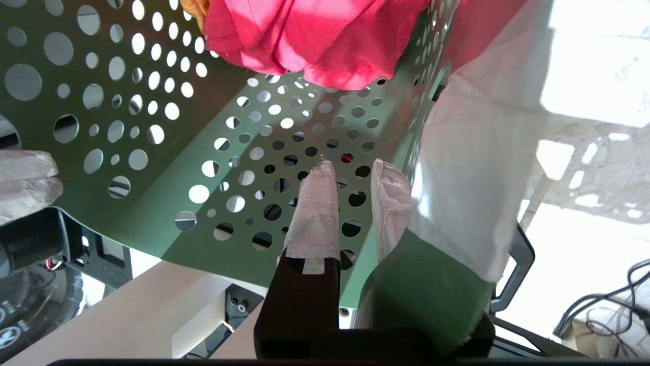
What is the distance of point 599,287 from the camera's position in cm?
63.6

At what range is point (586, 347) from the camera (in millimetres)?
703

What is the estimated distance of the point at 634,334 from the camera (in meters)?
0.65

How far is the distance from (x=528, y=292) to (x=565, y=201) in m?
0.23

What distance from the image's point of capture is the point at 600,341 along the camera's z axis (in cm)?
68.9

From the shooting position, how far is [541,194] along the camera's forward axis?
61.5 cm

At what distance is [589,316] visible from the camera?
0.67 meters

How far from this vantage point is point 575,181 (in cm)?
57.6

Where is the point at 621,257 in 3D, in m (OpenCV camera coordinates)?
(0.542, 0.136, 0.594)

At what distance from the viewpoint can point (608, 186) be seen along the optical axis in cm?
55.2

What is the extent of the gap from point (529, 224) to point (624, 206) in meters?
0.15

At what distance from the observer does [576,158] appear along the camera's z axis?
22.04 inches

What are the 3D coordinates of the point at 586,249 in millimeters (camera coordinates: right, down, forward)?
(495, 125, 615)

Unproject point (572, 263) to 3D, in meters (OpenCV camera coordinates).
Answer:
(0.487, 0.158, 0.639)
